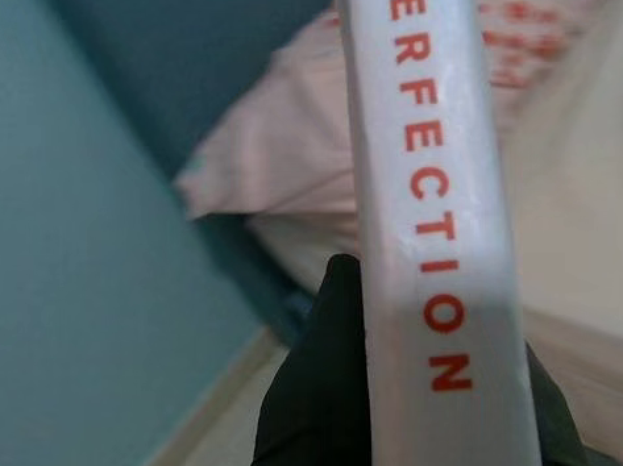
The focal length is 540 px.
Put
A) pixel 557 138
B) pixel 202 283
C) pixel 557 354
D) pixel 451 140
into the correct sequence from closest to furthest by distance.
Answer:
pixel 451 140, pixel 557 354, pixel 557 138, pixel 202 283

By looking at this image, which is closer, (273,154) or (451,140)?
(451,140)

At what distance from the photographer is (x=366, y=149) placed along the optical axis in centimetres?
6.5

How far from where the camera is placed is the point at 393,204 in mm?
63

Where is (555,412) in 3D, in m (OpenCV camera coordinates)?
(0.033, 0.024, 0.071)

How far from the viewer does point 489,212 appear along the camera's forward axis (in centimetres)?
6.1

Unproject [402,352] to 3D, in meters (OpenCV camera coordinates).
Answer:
(0.010, 0.013, 0.061)

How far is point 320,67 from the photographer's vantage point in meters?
0.63

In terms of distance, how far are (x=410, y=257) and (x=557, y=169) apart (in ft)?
1.93

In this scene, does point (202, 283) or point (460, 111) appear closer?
point (460, 111)

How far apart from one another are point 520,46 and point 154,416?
31.17 inches

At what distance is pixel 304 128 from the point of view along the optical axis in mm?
599

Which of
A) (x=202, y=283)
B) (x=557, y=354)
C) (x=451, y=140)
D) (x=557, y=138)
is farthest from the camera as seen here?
(x=202, y=283)

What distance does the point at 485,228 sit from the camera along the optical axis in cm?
6.1

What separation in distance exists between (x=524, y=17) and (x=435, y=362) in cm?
70.0

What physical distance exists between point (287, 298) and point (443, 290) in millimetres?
834

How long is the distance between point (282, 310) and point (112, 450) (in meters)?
0.33

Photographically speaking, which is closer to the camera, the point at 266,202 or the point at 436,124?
the point at 436,124

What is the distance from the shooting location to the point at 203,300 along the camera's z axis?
920 mm

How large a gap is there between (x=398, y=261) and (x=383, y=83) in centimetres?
2.2

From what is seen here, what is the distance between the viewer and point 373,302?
0.208 ft

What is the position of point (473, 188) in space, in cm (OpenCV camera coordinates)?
(1.9, -0.5, 6.1)

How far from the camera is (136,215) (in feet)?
2.58
